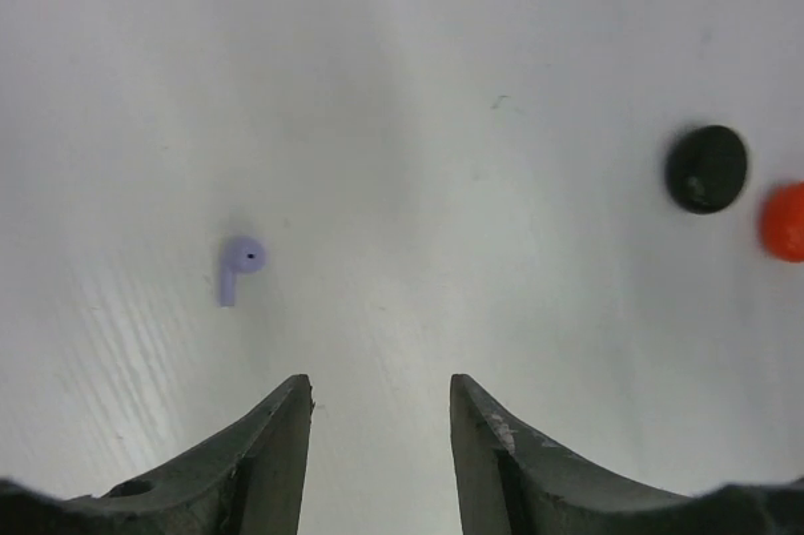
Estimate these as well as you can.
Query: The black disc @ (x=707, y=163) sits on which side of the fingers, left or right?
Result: right
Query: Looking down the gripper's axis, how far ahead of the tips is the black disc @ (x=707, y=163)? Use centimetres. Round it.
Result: ~16 cm
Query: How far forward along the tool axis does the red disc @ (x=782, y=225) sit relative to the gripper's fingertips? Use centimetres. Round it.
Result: ~16 cm
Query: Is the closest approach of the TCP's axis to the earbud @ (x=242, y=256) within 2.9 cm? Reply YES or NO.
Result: NO
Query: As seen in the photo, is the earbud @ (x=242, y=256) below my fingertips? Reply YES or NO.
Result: NO
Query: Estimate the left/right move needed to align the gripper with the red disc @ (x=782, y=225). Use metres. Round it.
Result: 0.24 m to the right
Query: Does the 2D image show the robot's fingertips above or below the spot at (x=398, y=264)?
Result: below
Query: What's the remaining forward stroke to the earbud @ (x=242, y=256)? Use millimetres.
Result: ~86 mm
